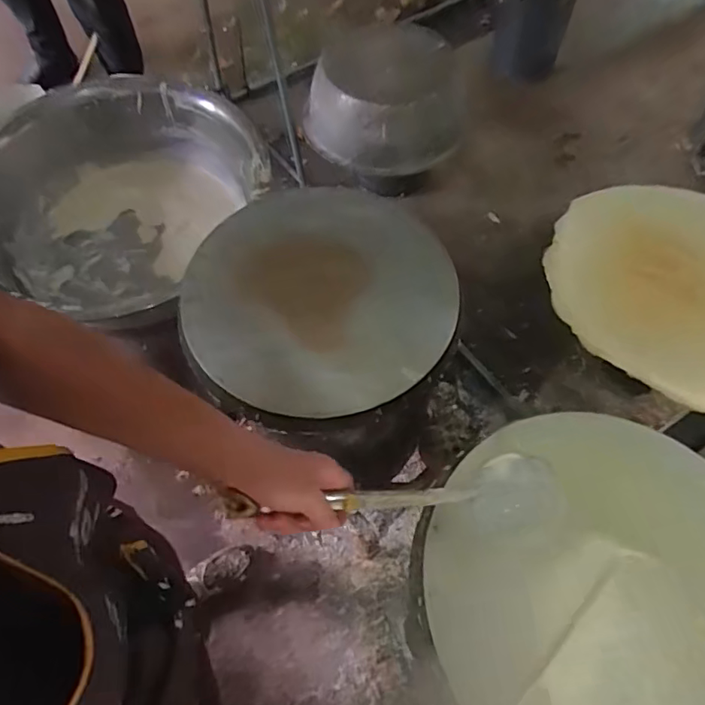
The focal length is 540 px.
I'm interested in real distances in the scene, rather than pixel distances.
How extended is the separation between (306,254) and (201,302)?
17.1 cm

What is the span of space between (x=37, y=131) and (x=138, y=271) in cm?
32.8

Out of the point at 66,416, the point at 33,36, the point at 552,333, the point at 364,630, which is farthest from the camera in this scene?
the point at 33,36

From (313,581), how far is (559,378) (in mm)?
787

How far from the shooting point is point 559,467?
671mm

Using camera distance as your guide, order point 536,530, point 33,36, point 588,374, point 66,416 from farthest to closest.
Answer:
point 33,36 > point 588,374 > point 536,530 > point 66,416

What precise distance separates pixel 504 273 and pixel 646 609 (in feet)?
4.549

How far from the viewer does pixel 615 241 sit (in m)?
0.825

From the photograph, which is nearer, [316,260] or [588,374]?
[316,260]

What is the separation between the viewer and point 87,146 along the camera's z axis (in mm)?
1206

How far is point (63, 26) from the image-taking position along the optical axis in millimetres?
1819

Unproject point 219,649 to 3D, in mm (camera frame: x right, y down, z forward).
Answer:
(-314, 703, 1287)

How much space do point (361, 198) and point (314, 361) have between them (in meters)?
0.280

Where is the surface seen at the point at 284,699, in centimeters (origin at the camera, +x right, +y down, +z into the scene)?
(-15.6, 79.7, 125.1)

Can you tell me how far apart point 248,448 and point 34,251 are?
91.2 centimetres

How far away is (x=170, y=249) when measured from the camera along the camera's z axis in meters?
1.160

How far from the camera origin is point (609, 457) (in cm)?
65.7

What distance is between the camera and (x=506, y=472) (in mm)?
571

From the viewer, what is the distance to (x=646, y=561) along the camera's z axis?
1.913ft

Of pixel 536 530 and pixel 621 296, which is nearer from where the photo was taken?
pixel 536 530

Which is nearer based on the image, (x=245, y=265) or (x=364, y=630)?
(x=245, y=265)

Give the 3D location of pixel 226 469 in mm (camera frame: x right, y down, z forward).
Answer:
(-94, 87, 408)

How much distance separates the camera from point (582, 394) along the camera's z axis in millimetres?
1018
